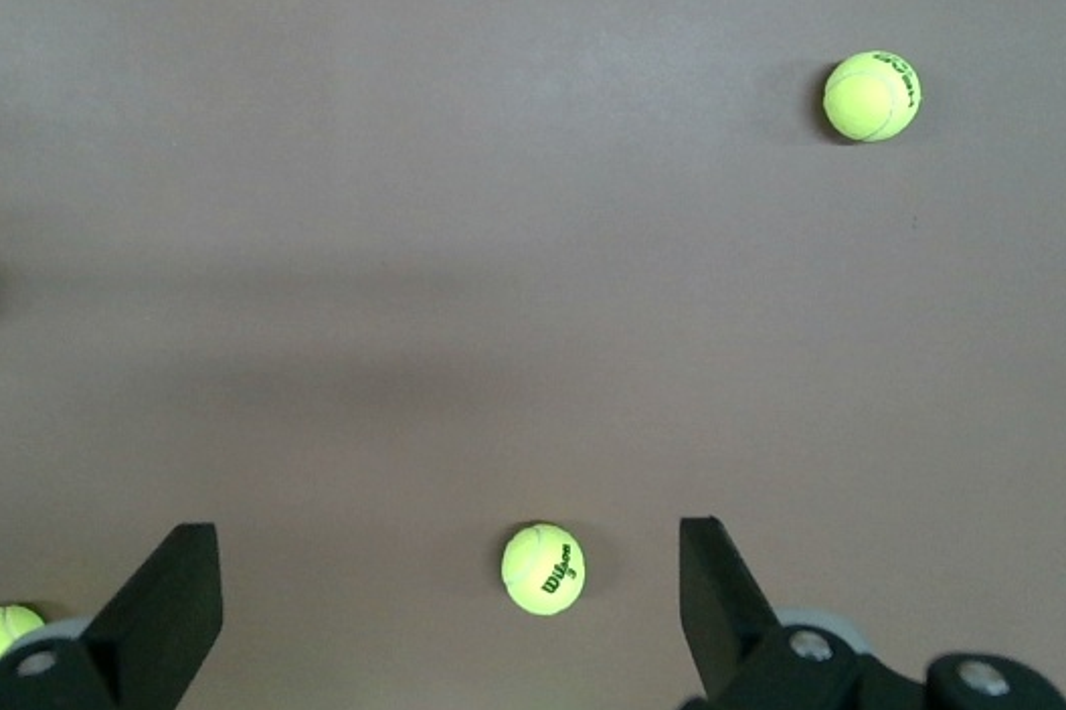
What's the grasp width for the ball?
68 mm

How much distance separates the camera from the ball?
615 mm

